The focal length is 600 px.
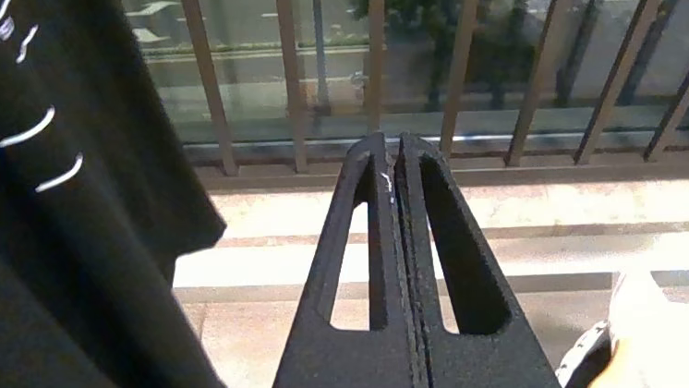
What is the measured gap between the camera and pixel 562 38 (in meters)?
0.90

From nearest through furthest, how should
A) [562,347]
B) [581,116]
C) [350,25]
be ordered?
[350,25] → [581,116] → [562,347]

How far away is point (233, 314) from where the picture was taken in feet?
4.13

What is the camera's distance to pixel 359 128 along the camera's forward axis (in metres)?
1.04

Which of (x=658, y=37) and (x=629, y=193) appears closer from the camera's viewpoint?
(x=658, y=37)

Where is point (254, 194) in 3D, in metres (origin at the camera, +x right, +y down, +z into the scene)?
(-0.165, -0.002, 1.102)

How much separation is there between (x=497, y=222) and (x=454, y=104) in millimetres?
235

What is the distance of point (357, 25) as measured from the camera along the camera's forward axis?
2.805ft

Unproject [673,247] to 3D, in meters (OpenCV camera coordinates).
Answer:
(0.640, 0.102, 1.181)

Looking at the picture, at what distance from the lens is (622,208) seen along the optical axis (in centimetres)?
107.8

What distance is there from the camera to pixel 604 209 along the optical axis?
107.9 centimetres

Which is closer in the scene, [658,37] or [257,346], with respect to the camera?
[658,37]

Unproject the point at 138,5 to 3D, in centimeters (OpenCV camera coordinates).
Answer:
(-28.6, -26.2, 82.2)

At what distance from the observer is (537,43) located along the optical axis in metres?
0.90

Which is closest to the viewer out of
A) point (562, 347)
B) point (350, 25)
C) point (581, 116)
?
point (350, 25)

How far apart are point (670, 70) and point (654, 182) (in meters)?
0.23

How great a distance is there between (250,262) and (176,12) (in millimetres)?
528

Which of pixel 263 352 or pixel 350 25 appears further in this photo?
pixel 263 352

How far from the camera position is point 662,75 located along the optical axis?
96.5 centimetres

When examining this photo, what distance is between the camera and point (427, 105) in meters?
1.00

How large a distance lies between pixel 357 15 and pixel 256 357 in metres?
0.71

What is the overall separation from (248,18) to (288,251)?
1.568ft

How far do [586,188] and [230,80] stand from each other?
661mm
